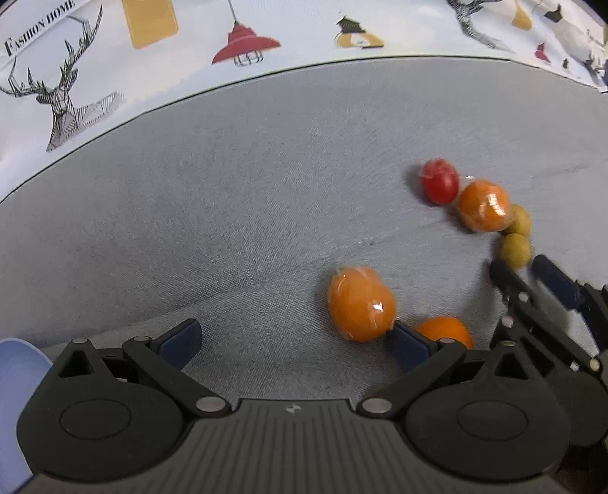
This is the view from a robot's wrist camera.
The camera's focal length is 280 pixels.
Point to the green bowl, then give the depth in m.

No green bowl in view, so I can't say.

Locate a wrapped orange and estimate the distance from the camera (m).

(358,304), 0.135 meters

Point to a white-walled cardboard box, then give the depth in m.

This photo doesn't show any white-walled cardboard box.

Give a pixel on the grey mat, and its distance along the optical axis in m.

(246,197), 0.187 meters

